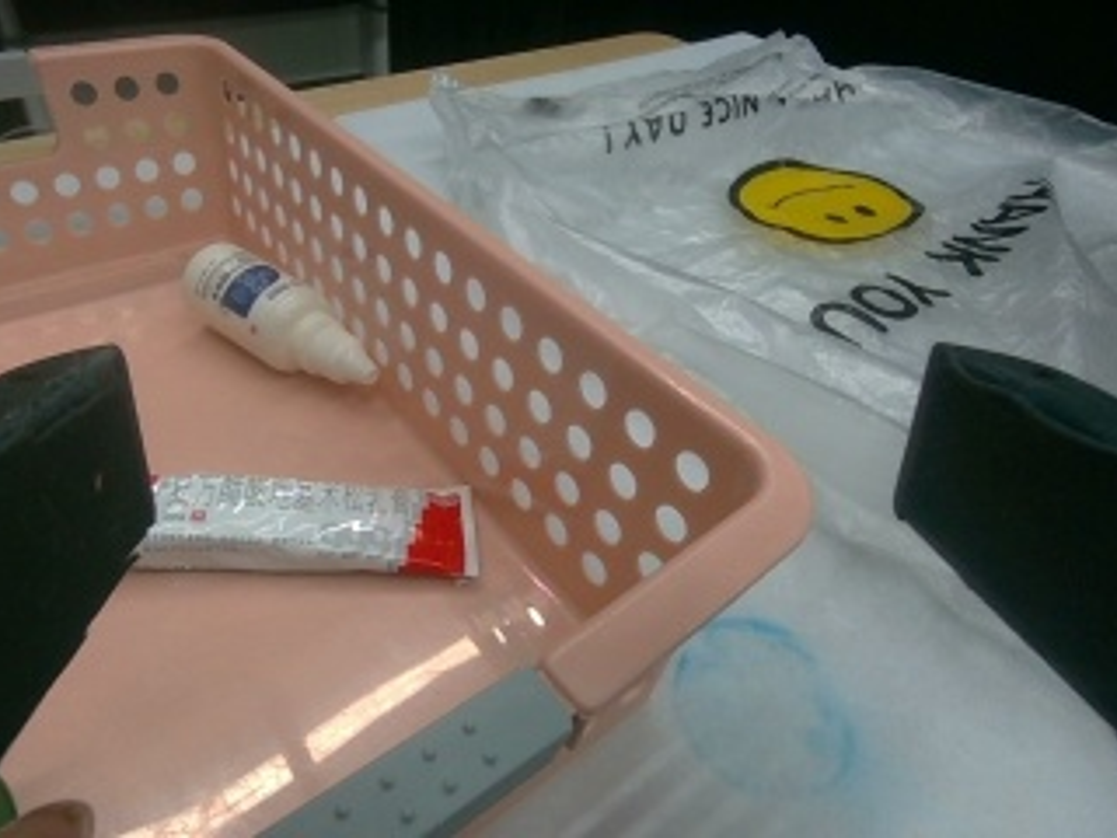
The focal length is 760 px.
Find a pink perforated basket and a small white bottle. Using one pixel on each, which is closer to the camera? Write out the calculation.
Pink perforated basket: at (246, 682), depth: about 18.2 cm
Small white bottle: at (267, 312), depth: about 25.3 cm
Compare the depths: 18.2 < 25.3
Closer: pink perforated basket
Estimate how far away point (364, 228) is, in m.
0.233
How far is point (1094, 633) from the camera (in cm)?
6.2
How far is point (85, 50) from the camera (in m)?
0.269
